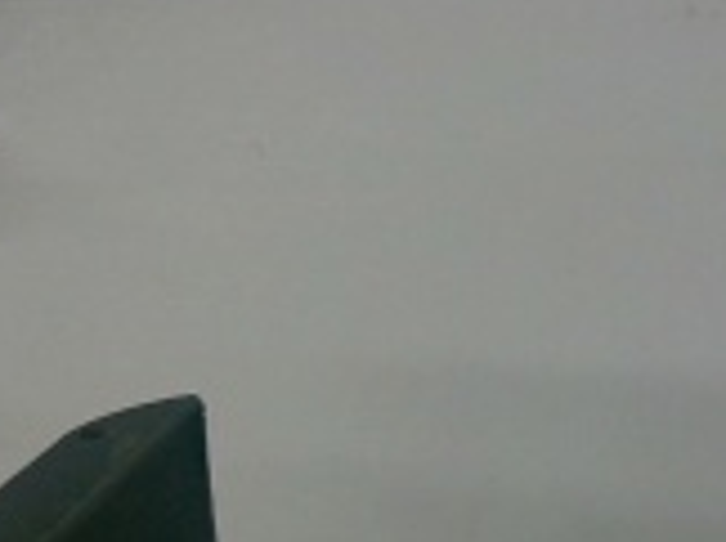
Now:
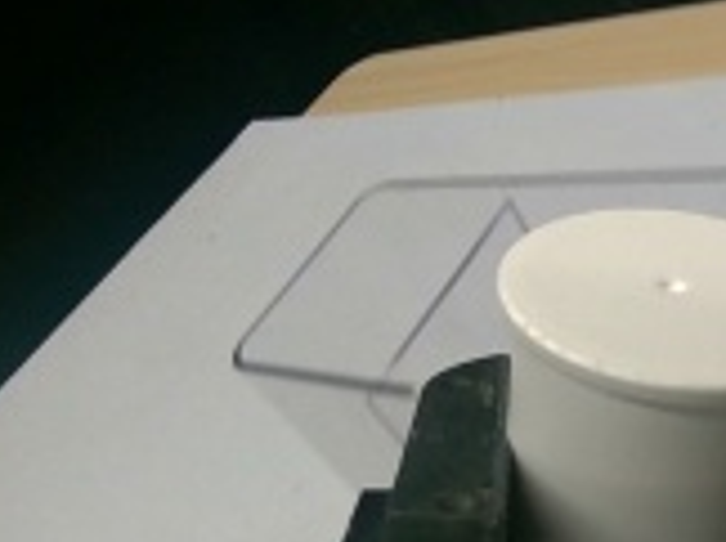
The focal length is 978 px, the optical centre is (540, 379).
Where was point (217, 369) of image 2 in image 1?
out of view
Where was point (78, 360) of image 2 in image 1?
out of view
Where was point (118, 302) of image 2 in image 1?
out of view
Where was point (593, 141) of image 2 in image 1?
out of view
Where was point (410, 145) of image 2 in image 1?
out of view
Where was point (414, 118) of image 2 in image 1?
out of view
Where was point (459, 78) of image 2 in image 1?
out of view
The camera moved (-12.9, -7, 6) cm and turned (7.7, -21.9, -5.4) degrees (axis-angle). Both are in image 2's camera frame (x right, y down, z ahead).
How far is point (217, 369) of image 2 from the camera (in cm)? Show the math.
Same point in image 1: out of view, so can't triangulate
Depth ≈ 41.8 cm
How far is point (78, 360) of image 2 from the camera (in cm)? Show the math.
Same point in image 1: out of view, so can't triangulate
Depth ≈ 48.0 cm
